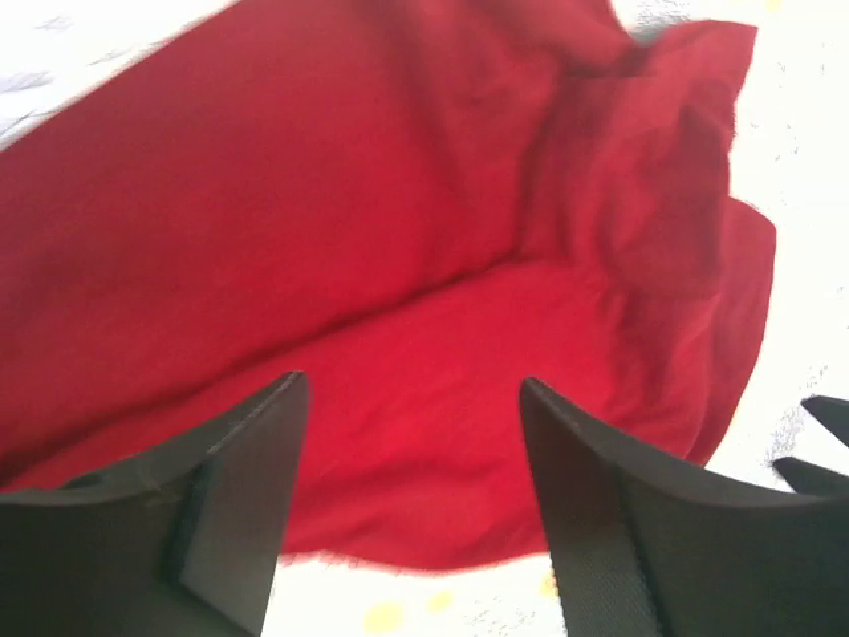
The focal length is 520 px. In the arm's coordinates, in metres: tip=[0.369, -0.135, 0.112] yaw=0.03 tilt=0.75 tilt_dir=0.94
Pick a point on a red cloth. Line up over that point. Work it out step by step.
Red cloth: pixel (426, 205)
Going straight down, the gripper lands at: (309, 309)
Gap right in the image ≈ 0.055 m
Gap up in the image ≈ 0.042 m
Image right, in the arm's axes = (cos(yaw), sin(yaw)) = (cos(0.03), sin(0.03)) = (1.000, 0.030)
Image up, in the arm's axes = (-sin(yaw), cos(yaw)) = (-0.030, 1.000)
Move = gap right × image right + gap up × image up = 0.055 × (1.000, 0.030) + 0.042 × (-0.030, 1.000) = (0.054, 0.044) m
Goal = tip + move = (0.369, -0.135) + (0.054, 0.044) = (0.423, -0.091) m
Length of the move = √(0.054² + 0.044²) = 0.070 m
Already lined up (within 0.02 m)? 0.070 ≥ 0.02, so no
